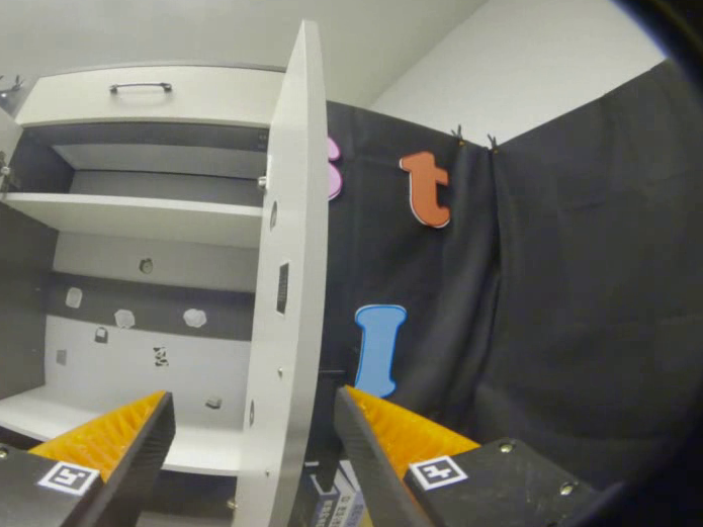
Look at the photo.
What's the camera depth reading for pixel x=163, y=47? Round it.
Close to 46 inches.
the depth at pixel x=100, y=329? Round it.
About 22 inches from the camera.
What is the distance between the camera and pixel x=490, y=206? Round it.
39 inches or so.
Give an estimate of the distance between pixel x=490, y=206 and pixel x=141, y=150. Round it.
It comes to 39 inches.
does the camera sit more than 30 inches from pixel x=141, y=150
no
